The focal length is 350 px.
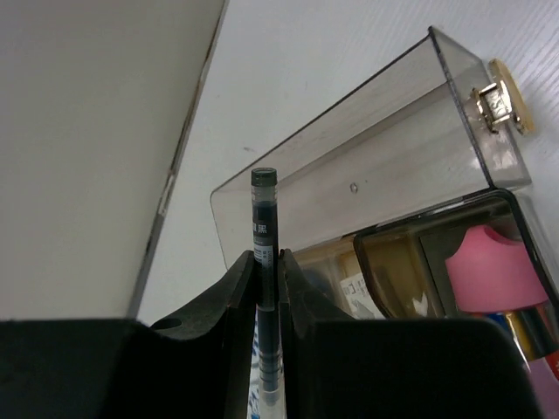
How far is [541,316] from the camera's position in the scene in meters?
0.16

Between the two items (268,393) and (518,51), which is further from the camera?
(518,51)

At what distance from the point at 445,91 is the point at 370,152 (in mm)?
65

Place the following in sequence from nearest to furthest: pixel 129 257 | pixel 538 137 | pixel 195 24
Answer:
1. pixel 538 137
2. pixel 195 24
3. pixel 129 257

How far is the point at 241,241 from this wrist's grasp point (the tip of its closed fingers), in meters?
0.16

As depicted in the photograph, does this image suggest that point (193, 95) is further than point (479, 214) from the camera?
Yes

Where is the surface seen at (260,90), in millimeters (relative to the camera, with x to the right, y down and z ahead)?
(-21, -122, 345)

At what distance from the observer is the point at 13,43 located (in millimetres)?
332

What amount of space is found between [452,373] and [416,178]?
0.22 m

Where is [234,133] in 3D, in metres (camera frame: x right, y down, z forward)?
(-0.052, -0.088, 0.385)

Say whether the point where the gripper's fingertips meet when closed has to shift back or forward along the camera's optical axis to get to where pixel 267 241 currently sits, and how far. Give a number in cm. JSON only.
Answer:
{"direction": "back", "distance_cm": 2.0}

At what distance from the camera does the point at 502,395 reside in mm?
29

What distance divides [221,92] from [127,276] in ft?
1.39

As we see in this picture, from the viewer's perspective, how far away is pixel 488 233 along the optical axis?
173 mm

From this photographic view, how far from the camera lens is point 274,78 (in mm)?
328

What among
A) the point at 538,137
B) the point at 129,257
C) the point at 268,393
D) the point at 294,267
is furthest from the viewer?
the point at 129,257

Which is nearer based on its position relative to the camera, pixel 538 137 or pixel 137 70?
pixel 538 137

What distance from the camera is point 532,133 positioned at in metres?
0.18

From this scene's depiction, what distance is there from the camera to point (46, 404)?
2.9 centimetres

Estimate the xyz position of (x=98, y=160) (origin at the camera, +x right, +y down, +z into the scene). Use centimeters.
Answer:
(-24.5, -7.0, 45.9)

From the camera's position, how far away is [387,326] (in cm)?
3.3

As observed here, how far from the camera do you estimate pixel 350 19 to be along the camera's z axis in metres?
0.26

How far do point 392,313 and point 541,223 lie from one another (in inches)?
3.71

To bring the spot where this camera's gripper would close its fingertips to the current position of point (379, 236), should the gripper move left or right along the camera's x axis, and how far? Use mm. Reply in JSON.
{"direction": "right", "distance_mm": 60}

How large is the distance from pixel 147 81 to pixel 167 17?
78 mm

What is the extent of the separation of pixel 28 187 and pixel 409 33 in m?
0.46

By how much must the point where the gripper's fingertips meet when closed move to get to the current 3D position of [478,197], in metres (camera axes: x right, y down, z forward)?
(0.093, -0.026, 0.003)
